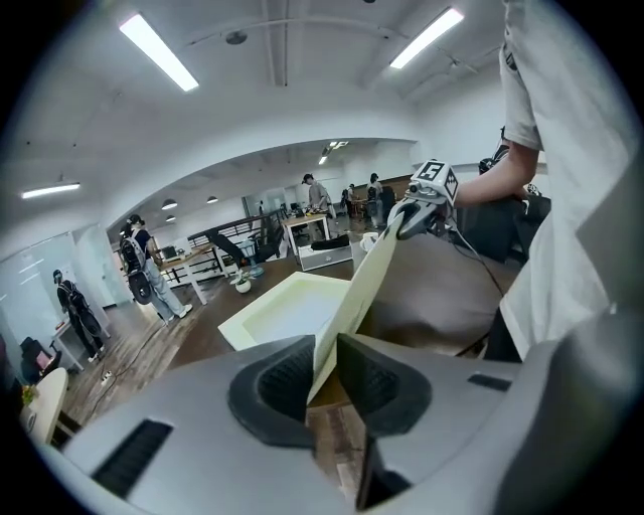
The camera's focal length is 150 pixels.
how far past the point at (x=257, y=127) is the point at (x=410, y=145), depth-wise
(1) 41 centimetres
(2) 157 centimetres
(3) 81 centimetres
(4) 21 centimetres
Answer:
3
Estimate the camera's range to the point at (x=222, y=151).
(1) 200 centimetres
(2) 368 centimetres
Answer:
1
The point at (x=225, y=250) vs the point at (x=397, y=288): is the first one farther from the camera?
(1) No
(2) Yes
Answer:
2
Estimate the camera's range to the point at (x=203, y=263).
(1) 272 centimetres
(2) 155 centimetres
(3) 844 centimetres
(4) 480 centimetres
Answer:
1
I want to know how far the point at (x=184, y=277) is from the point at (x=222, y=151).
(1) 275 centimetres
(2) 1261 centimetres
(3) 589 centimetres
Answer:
1
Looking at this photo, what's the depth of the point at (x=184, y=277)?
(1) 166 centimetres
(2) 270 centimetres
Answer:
2
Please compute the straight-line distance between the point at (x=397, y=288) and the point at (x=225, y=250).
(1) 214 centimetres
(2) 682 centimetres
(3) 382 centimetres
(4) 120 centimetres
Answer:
1
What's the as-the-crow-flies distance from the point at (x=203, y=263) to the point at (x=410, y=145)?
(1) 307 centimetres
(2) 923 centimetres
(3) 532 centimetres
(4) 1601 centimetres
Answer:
3
